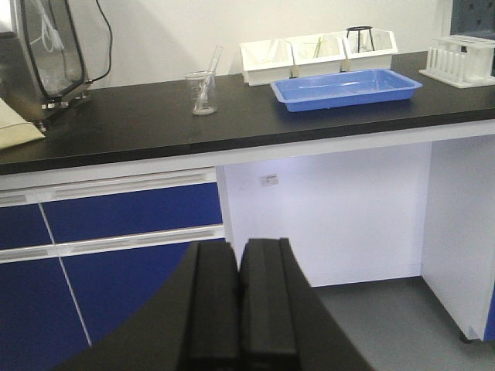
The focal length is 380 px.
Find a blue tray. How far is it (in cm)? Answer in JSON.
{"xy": [312, 89], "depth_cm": 107.8}
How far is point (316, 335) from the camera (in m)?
0.073
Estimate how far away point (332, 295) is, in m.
1.369
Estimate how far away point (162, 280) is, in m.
0.916
